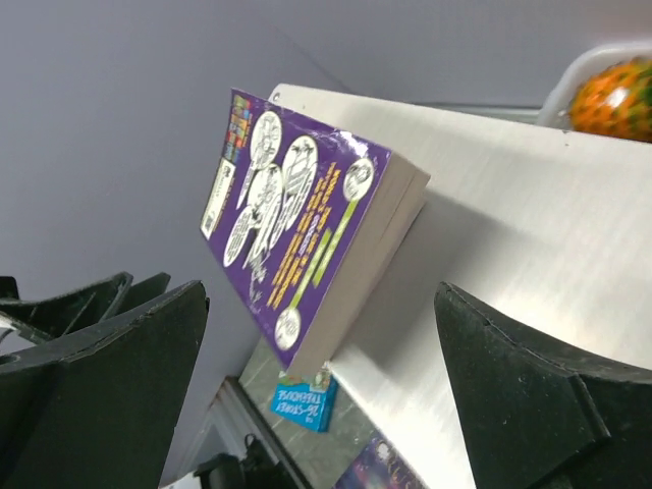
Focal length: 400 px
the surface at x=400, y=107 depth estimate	323 millimeters.
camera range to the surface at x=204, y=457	906 millimeters.
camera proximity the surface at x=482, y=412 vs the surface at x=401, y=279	The surface at x=482, y=412.
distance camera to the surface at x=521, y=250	211 millimeters.
